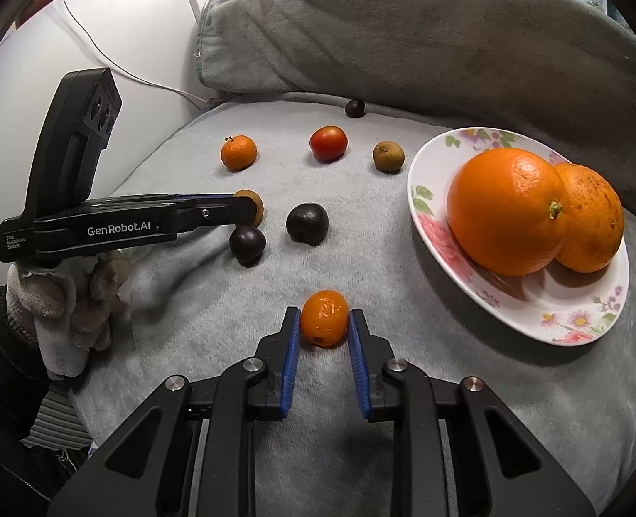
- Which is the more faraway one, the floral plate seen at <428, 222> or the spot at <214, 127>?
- Of the floral plate seen at <428, 222> and the spot at <214, 127>, the camera is farther from the spot at <214, 127>.
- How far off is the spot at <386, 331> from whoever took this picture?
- From where the picture was taken, the spot at <386, 331> is about 0.125 m away.
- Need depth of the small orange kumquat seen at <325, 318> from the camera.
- The small orange kumquat seen at <325, 318> is at a depth of 0.118 m.
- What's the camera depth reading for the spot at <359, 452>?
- From where the picture was taken, the spot at <359, 452> is about 0.091 m away.
